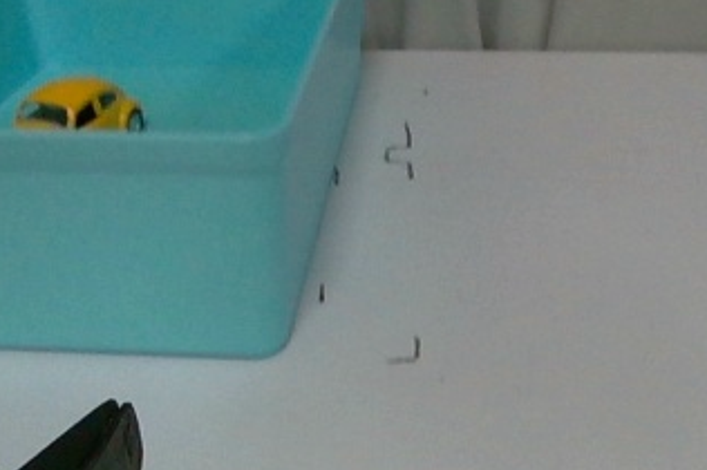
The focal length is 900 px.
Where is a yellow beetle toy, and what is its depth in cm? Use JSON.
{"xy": [79, 104], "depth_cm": 52.0}
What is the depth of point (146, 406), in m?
0.355
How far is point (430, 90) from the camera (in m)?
0.613
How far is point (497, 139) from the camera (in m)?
0.554
